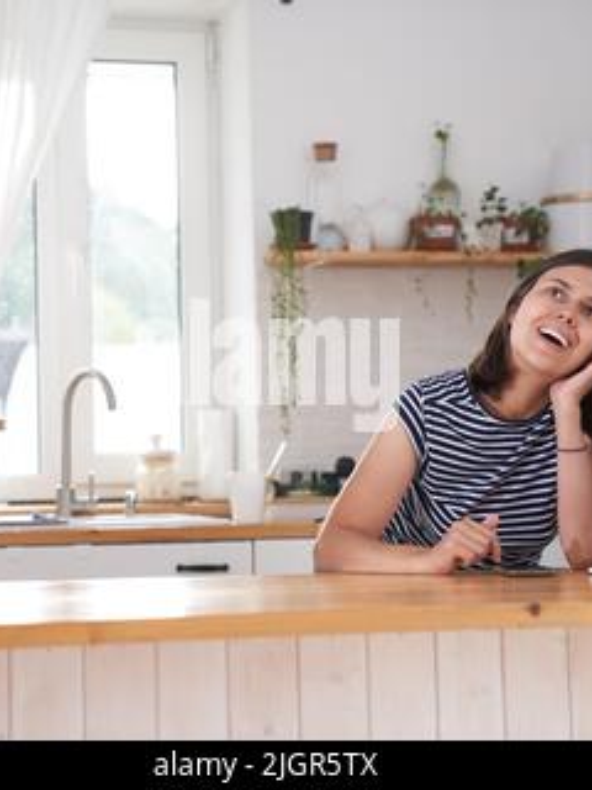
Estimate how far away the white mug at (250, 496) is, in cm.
434.4
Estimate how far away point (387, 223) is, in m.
4.824
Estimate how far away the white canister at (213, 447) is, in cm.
484.4
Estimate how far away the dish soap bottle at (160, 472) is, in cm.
478.1
